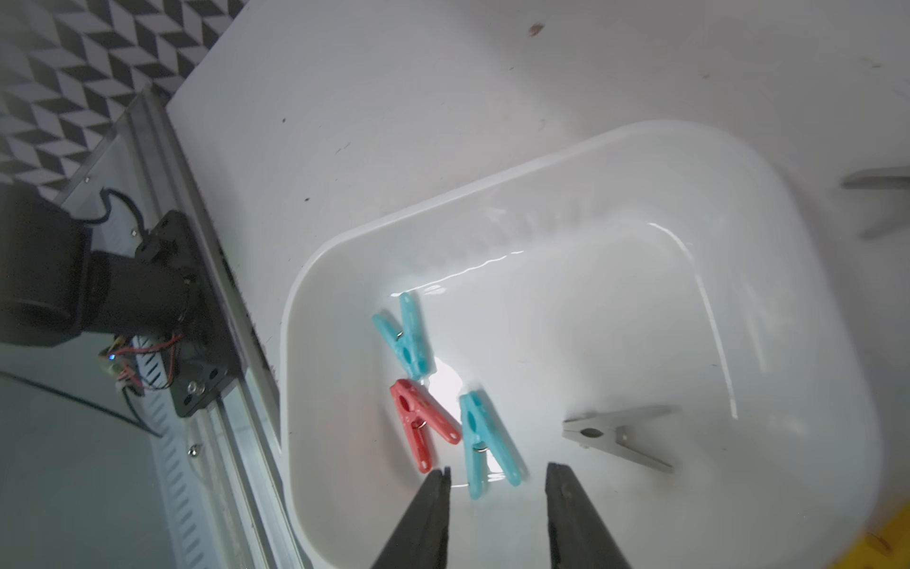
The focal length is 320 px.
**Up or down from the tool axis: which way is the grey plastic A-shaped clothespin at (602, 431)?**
down

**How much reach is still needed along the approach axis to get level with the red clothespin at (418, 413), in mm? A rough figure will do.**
87

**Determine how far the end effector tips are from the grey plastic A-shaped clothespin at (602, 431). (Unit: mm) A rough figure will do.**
108

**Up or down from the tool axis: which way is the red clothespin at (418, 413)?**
down

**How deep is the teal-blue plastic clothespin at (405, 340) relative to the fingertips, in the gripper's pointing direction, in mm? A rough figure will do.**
117

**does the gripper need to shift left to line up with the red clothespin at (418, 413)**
Yes.

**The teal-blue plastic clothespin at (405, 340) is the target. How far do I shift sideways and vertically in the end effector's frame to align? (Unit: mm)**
48 to the left, 35 down

